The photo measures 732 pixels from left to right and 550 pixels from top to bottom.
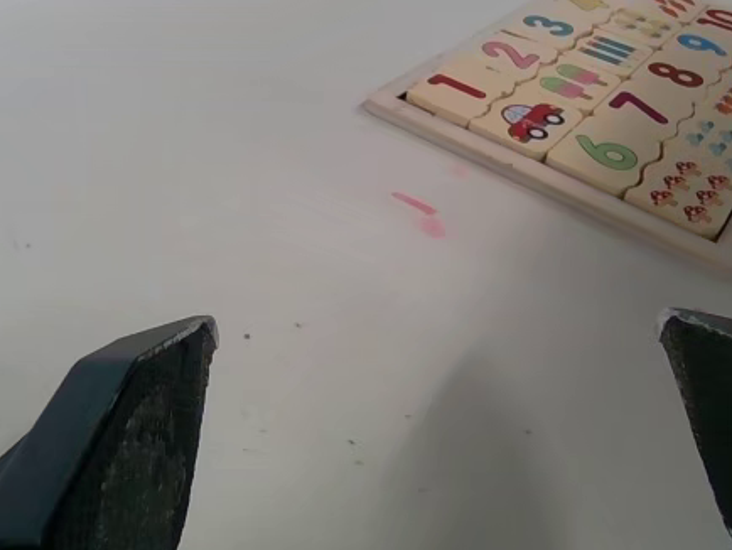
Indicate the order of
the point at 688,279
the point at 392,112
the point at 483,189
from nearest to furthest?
the point at 688,279
the point at 483,189
the point at 392,112

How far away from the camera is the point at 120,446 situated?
0.222 ft

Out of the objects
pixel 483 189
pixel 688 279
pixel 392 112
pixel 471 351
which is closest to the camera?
pixel 471 351

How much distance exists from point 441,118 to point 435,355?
10.0cm

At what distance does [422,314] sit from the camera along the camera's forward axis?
0.16 meters

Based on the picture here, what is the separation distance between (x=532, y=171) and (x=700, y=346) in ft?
0.40

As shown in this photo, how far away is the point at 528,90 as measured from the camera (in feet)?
0.77

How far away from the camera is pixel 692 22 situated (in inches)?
11.43

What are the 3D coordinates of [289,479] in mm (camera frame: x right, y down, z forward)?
(-14, 39, 126)

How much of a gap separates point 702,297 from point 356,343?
3.70 inches

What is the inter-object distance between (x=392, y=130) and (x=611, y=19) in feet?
0.46

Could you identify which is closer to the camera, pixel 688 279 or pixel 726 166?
pixel 688 279

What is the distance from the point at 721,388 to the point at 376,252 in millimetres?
102

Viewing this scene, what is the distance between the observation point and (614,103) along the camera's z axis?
23.3 cm

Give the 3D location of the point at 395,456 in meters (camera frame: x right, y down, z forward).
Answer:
(0.006, 0.036, 0.132)

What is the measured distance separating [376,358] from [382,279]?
25 mm

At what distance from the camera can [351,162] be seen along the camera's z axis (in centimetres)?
20.2

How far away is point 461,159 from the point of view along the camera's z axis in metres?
0.21

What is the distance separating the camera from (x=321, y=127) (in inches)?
8.44

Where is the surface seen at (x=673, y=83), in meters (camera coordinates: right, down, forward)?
(0.118, -0.073, 0.248)

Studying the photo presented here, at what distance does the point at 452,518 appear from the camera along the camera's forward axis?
0.12 m

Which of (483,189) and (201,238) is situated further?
(483,189)

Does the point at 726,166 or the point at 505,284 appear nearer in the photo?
the point at 505,284
